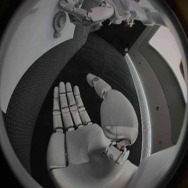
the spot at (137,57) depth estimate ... 5 feet
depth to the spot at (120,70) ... 4 feet
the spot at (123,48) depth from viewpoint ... 7 feet
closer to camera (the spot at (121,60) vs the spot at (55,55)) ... the spot at (55,55)
